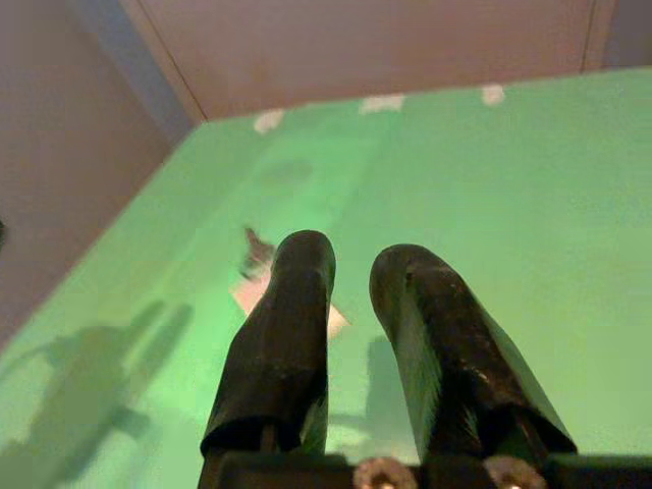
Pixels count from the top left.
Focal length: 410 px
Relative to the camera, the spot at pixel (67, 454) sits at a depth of 260 mm.
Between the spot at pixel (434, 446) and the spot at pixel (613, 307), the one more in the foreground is the spot at pixel (434, 446).
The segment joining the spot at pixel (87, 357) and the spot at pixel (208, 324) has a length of 101 mm.
